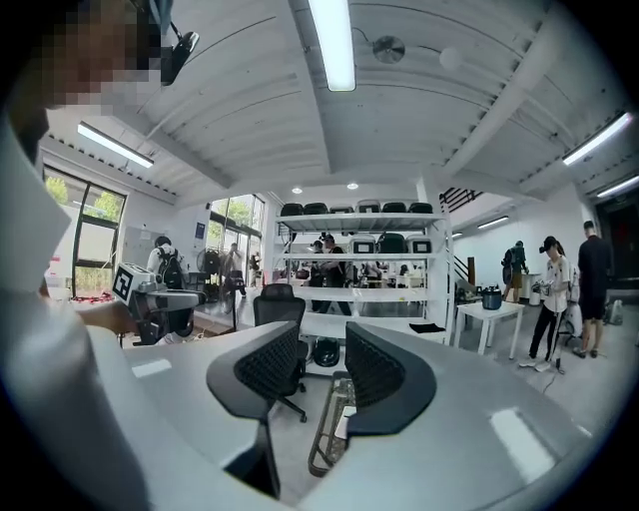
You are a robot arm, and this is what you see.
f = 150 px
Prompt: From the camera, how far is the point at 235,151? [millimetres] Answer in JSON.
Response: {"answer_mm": 1728}

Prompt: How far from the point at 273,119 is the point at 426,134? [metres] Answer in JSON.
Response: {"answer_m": 1.823}

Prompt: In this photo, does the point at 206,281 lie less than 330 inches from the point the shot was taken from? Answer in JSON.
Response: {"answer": true}

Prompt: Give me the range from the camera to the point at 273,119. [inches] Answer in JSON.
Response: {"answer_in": 51.2}

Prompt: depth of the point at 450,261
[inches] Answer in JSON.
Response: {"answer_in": 49.1}

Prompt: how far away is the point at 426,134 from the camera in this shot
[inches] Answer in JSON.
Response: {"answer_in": 52.7}

